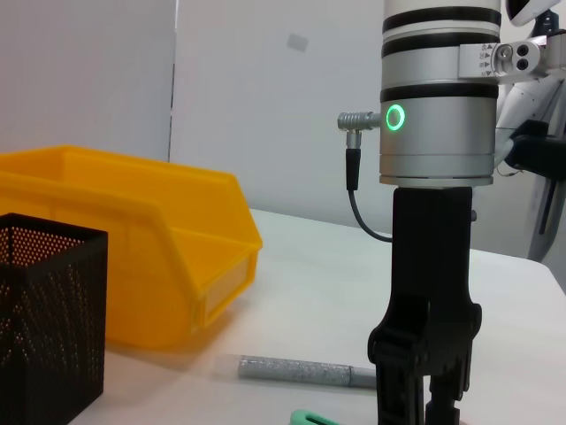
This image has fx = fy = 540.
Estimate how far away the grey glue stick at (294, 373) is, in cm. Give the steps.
Actual span ~ 1.5 cm
Endpoints: (294, 383), (296, 361)
Span in pixels = sqrt((296 - 294)**2 + (383 - 361)**2) = 22 px
Depth = focal length * actual span / span in pixels = 540 * 1.5 / 22 = 36.8 cm
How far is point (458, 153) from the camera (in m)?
0.249
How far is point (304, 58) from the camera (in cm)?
82.4
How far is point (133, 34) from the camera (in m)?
0.743
